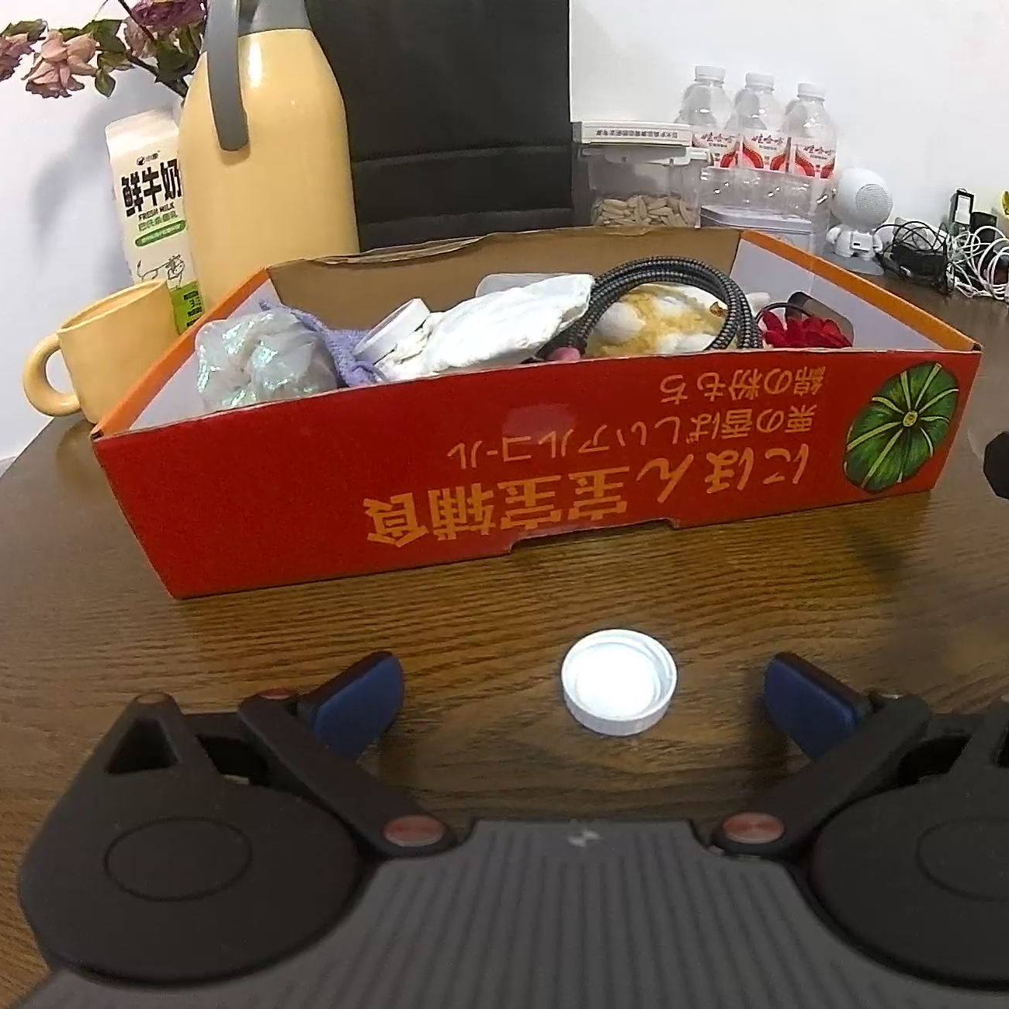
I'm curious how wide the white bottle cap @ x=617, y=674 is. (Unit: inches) It's about 1.2 inches across.
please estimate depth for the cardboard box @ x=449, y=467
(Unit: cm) Close to 16.7 centimetres.
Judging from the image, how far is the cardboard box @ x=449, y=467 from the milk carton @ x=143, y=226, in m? The distance is about 0.462 metres.
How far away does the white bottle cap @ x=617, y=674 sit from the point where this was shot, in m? Roughly 0.148 metres.
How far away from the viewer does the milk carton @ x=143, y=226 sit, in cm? I'd say 34.9 centimetres.
